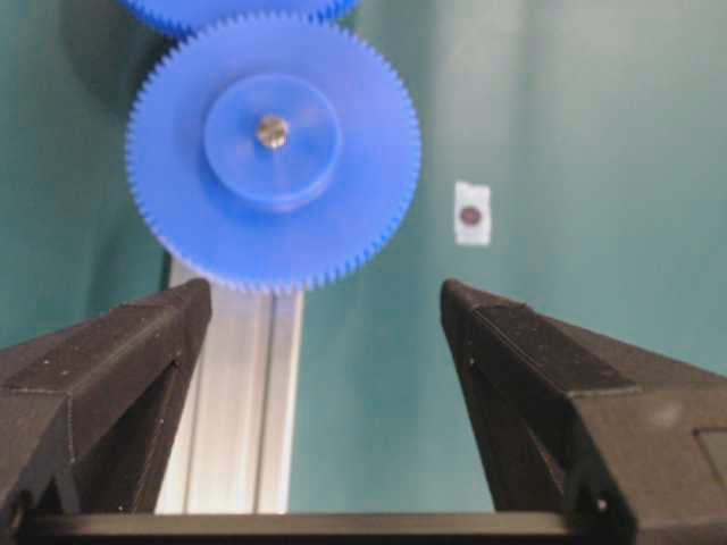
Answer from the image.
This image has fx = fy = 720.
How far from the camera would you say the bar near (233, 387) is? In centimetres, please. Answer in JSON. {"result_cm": 33.4}
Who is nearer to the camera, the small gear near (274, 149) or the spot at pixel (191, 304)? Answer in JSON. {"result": "spot at pixel (191, 304)"}
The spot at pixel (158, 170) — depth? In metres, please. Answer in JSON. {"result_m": 0.297}
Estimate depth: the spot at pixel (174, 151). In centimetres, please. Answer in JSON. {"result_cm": 29.9}
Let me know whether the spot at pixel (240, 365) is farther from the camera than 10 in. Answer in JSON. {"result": true}
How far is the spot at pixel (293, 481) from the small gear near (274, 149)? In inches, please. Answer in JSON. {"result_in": 6.0}
